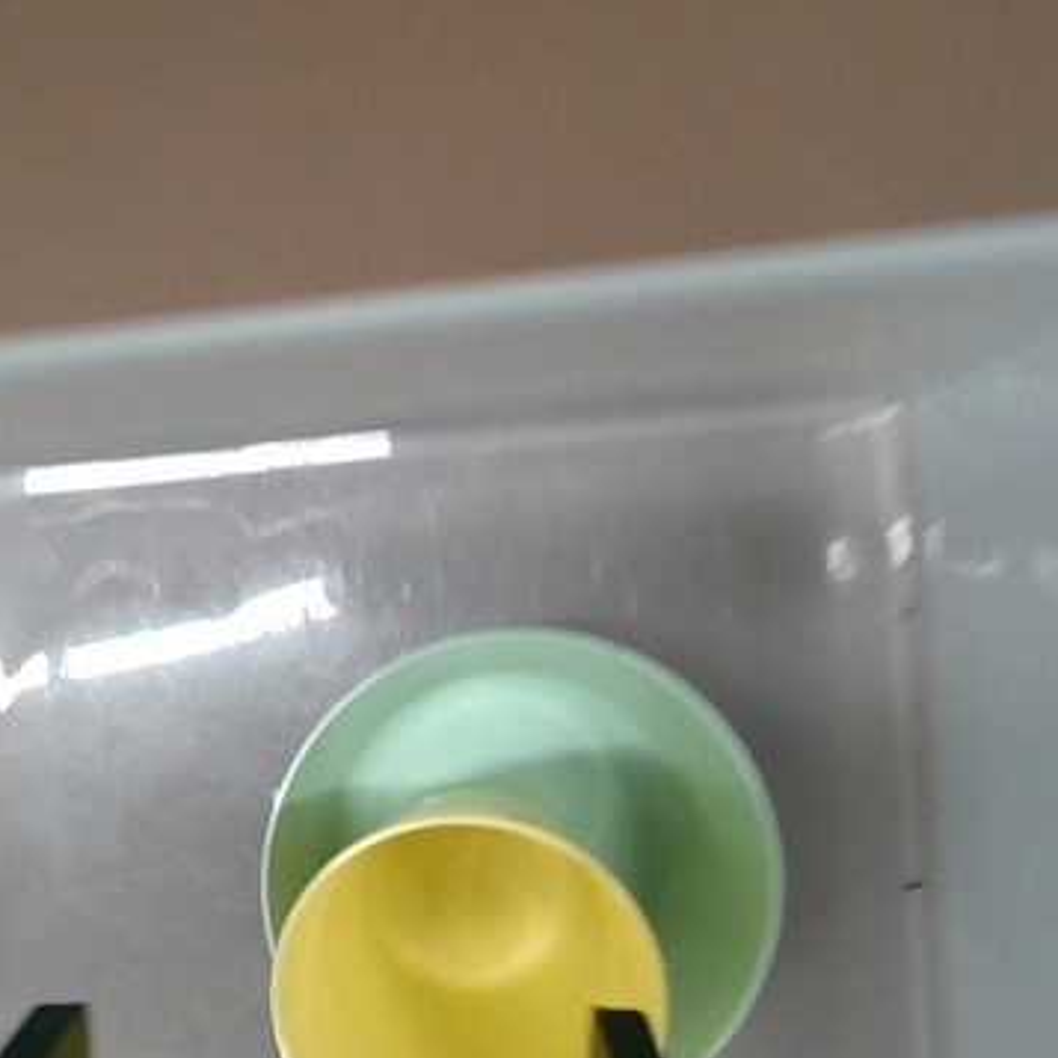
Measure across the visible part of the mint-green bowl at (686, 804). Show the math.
Actual size: about 11.8 cm
Edge pixels: (299, 750), (782, 902)
Size in the image = sqrt((782 - 299)^2 + (902 - 750)^2) = 506 px
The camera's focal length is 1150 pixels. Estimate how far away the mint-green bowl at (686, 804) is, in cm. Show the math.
Depth = focal length * actual size / size in the image = 1150 * 11.8 / 506 = 26.8 cm
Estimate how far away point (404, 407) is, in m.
0.285
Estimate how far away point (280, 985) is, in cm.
22.8
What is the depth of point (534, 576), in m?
0.307
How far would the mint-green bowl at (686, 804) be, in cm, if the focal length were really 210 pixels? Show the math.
Depth = focal length * actual size / size in the image = 210 * 11.8 / 506 = 4.9 cm
